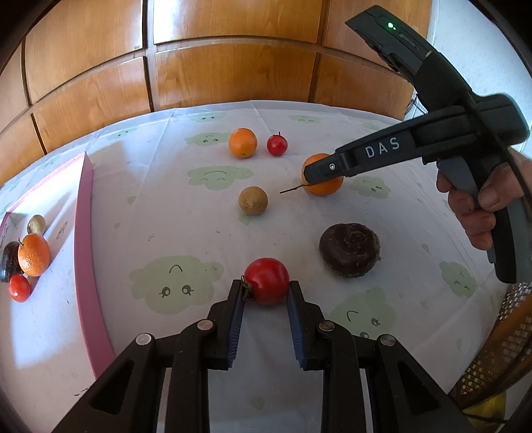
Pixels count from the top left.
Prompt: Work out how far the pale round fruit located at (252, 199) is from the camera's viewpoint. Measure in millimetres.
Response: I'd estimate 161 millimetres.

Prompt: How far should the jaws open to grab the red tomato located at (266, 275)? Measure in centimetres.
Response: Maybe 2.3 centimetres.

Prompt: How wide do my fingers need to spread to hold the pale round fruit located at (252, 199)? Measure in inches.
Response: Just about 0.9 inches.

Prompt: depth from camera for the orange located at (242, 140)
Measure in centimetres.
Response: About 21.8 centimetres.

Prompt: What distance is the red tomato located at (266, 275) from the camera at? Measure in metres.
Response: Its depth is about 0.110 metres.

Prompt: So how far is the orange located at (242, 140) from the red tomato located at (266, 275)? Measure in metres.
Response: Looks like 0.170 metres.

